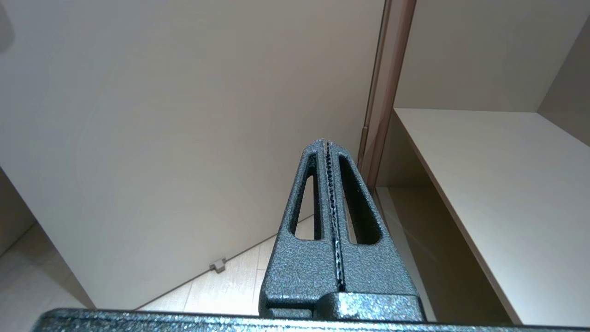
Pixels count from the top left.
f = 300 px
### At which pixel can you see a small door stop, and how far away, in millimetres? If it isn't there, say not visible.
(x=217, y=264), 949 mm

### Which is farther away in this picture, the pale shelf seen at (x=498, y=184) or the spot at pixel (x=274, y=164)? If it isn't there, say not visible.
the spot at pixel (x=274, y=164)

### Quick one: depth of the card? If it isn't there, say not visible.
not visible

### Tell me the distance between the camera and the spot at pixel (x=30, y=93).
479 mm

